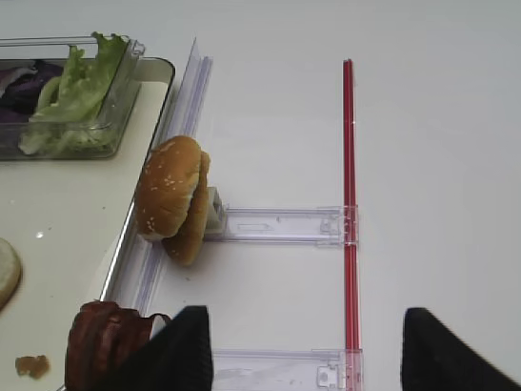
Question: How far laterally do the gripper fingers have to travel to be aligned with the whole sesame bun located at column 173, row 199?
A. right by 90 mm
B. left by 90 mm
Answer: B.

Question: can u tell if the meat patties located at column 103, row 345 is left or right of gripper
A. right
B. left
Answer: B.

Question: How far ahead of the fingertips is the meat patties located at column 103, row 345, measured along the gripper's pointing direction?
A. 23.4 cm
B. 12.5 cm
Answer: B.

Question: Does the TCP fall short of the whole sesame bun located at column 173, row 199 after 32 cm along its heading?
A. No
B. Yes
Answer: A.

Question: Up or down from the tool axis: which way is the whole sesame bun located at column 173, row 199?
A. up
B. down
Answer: B.

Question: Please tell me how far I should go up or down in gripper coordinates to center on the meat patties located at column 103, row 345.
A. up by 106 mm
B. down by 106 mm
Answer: B.

